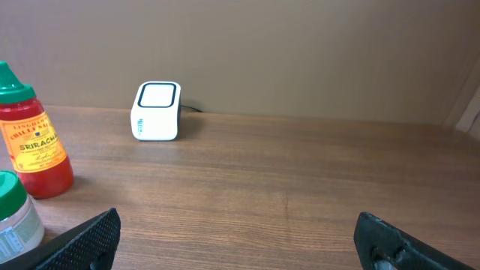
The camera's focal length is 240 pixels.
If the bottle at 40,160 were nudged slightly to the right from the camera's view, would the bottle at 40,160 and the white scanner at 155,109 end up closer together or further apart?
Closer together
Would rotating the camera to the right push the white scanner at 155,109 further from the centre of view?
Yes
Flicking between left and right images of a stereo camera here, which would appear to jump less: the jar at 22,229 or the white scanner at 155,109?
The white scanner
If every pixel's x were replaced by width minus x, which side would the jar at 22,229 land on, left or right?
Right
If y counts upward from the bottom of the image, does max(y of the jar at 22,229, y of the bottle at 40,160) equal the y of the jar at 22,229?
No
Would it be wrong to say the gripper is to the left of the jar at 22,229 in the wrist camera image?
Yes
